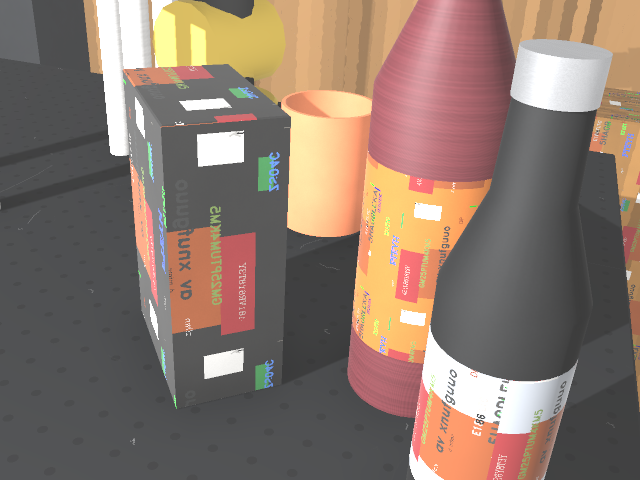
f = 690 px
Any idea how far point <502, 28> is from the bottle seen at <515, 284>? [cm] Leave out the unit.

14.0

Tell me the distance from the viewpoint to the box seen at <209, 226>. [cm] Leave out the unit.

35.3

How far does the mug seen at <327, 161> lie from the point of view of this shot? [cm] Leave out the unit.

56.8

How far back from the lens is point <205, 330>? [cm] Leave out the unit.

38.1

